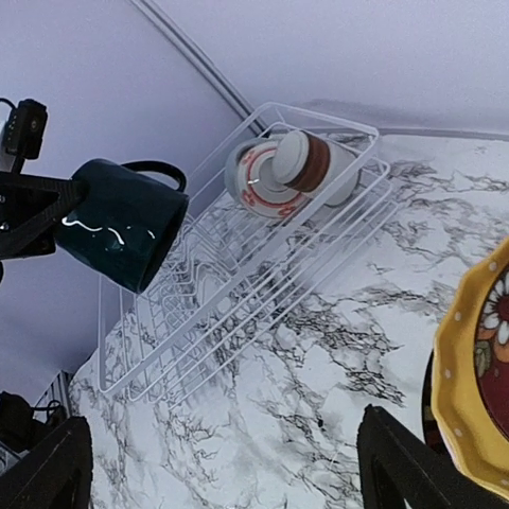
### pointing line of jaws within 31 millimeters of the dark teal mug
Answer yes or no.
No.

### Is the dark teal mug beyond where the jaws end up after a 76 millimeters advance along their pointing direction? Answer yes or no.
Yes.

